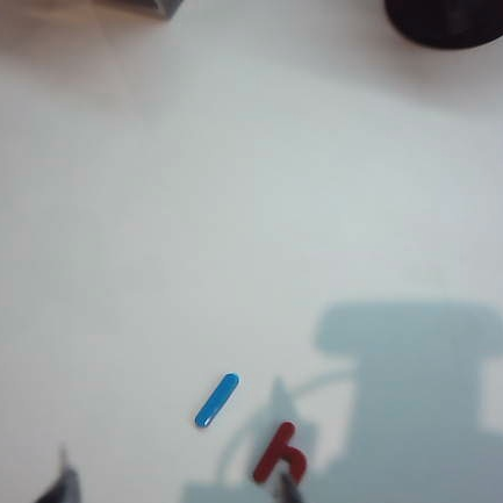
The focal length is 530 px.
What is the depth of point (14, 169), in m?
0.374
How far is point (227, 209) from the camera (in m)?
0.315
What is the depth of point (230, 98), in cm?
34.2
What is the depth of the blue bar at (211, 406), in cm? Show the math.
Actual size ≈ 3.3 cm
Edge pixels: (198, 426), (235, 374)
Size in the image = √((235 − 198)² + (426 − 374)²) = 64 px
Depth = focal length × actual size / size in the image = 530 × 3.3 / 64 = 27.3 cm
